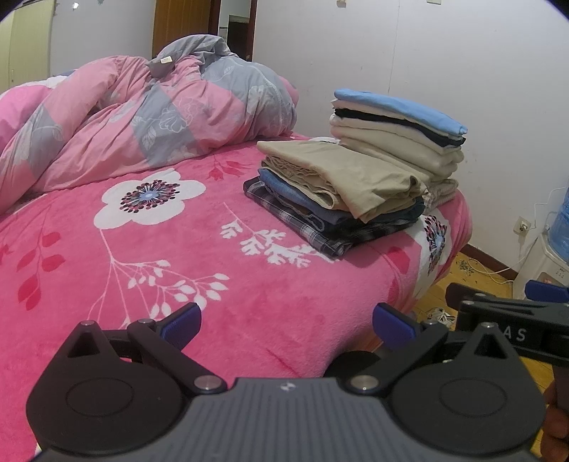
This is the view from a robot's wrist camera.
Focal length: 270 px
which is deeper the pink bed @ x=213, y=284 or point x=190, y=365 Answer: Probably the pink bed @ x=213, y=284.
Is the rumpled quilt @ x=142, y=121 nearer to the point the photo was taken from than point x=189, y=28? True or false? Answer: true
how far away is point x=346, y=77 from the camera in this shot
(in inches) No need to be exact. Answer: I'd estimate 56 inches.
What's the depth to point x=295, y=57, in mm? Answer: I'd estimate 1601 millimeters.
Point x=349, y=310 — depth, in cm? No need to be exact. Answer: 29 centimeters or so.
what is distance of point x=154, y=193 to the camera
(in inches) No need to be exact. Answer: It's 20 inches away.
